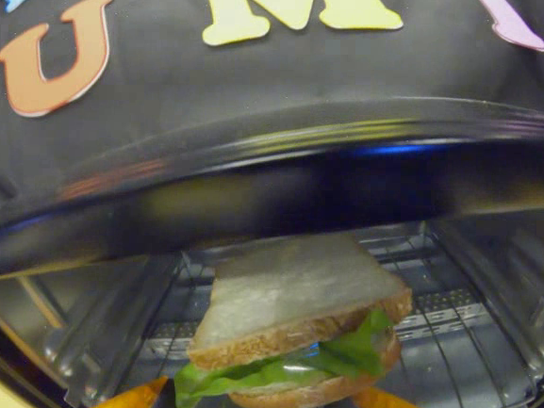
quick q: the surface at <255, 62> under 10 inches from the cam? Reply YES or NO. NO.
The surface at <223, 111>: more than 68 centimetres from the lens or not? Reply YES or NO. NO.
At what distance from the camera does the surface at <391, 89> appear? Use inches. 18.4 inches.
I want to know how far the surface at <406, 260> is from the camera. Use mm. 262 millimetres.
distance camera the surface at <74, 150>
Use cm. 45.5 centimetres.
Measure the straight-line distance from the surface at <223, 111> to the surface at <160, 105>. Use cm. 10.6 centimetres.
